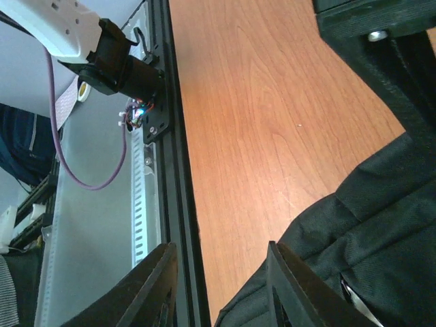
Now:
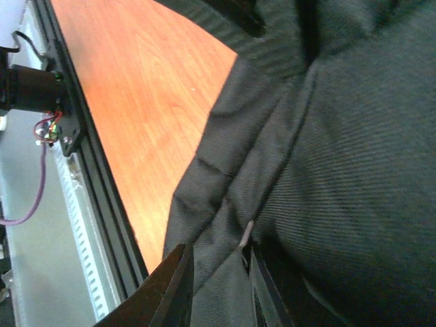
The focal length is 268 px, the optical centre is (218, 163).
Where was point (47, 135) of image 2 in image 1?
[134, 121]
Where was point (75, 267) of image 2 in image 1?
[123, 243]
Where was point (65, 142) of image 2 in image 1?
[151, 131]
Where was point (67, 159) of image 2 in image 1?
[145, 146]
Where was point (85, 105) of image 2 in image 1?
[178, 105]
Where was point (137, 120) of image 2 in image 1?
[232, 134]
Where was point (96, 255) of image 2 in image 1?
[151, 238]
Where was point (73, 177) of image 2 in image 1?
[146, 163]
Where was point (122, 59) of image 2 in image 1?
[231, 78]
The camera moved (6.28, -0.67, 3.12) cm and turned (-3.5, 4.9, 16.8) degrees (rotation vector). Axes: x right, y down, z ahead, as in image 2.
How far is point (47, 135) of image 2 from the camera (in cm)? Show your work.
In image 1: (134, 121)
Lens distortion: small
Without the rotation = (134, 121) rotated by (3.5, -4.9, -16.8) degrees = (96, 133)
Disparity in x = 96 − 47 = 49 px
Pixels from centre = 96 − 218 = -122 px
Depth = (focal length × move right − pixels from centre × move ahead) / disparity = (268 × 6.28 − (-122) × 3.12) / 49 = (1683.04 − (-380.64)) / 49 = 2063.68 / 49 = 42.1 cm
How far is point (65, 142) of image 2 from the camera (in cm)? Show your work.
In image 1: (151, 131)
Lens distortion: small
Without the rotation = (151, 131) rotated by (3.5, -4.9, -16.8) degrees = (117, 138)
Disparity in x = 117 − 65 = 52 px
Pixels from centre = 117 − 218 = -101 px
Depth = (focal length × move right − pixels from centre × move ahead) / disparity = (268 × 6.28 − (-101) × 3.12) / 52 = (1683.04 − (-315.12)) / 52 = 1998.16 / 52 = 38.4 cm
